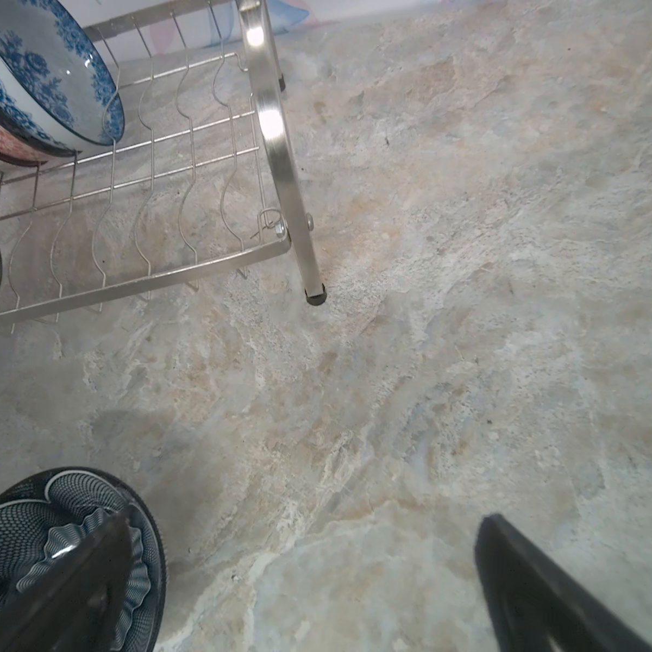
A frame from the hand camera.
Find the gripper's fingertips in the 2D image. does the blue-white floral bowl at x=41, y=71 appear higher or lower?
Higher
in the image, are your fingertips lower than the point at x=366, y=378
Yes
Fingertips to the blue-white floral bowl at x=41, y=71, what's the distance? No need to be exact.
Roughly 14 in
